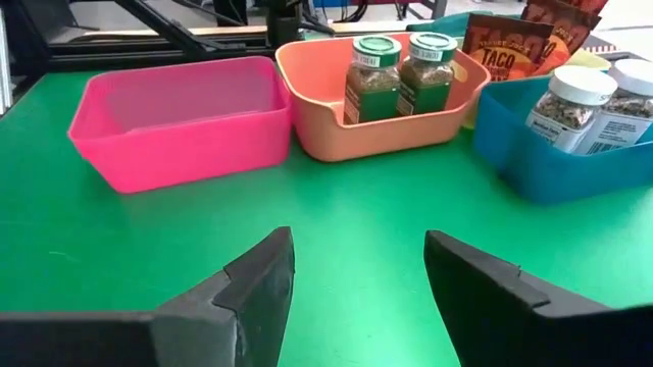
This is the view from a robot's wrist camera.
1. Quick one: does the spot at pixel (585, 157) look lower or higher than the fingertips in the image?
Higher
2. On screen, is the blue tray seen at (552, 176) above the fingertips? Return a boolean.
True
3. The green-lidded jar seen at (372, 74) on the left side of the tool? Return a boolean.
False
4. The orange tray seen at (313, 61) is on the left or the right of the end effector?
Left
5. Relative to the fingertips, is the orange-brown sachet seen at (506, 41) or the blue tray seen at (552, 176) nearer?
The blue tray
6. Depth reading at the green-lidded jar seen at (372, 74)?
Around 29.9 cm
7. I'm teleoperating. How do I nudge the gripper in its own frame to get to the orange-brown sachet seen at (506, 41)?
Right 17.1 cm, up 7.7 cm, forward 27.5 cm
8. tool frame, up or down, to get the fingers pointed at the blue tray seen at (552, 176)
Down
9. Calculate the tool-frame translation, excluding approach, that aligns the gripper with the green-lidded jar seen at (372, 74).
Right 2.7 cm, up 4.5 cm
